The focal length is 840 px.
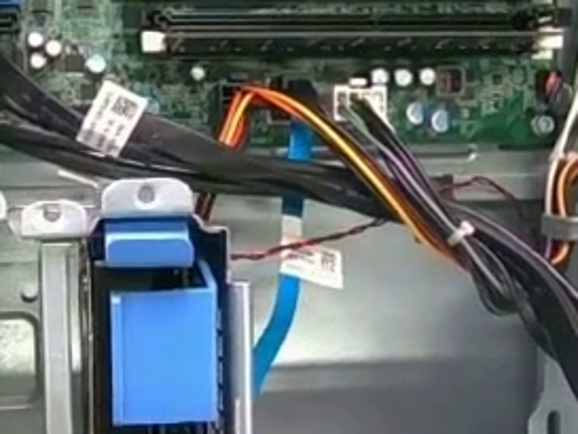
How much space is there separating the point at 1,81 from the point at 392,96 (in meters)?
0.15

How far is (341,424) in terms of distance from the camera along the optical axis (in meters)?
0.34

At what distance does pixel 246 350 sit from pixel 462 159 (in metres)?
0.18

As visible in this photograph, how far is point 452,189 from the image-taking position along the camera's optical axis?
1.091 ft

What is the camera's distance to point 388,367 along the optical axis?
1.124ft

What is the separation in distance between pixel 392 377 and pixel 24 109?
0.610ft

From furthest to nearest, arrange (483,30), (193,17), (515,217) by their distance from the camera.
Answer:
(515,217) > (483,30) > (193,17)

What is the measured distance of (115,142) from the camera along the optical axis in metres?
0.23

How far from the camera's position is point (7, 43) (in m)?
0.28

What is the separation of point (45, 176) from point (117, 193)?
15.2 centimetres

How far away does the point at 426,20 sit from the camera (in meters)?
0.31

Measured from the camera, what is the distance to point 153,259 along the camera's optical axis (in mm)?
157

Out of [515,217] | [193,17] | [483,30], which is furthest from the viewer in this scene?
[515,217]

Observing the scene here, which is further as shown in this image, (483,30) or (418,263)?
(418,263)

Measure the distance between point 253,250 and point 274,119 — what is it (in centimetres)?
4.7

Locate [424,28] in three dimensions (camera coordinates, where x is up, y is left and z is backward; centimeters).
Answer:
(6.7, -4.7, -31.3)

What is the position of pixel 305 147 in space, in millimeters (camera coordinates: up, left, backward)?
(22, -5, -273)

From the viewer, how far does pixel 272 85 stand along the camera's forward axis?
0.29m

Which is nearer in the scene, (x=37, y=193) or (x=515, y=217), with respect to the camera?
(x=37, y=193)

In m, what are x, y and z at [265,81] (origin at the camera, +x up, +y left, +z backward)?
(0.048, 0.009, -0.300)

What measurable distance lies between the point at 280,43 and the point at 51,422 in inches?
6.71

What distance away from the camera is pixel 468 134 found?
328 millimetres
